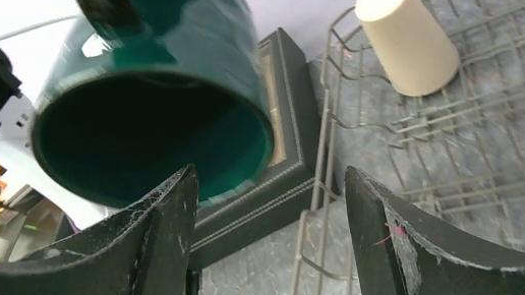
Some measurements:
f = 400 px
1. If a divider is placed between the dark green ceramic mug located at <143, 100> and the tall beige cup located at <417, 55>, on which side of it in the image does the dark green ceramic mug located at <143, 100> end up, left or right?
left
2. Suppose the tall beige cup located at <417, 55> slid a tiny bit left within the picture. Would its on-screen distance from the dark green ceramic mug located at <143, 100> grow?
no
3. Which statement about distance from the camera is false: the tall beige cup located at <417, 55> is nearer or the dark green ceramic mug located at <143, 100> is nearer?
the tall beige cup is nearer
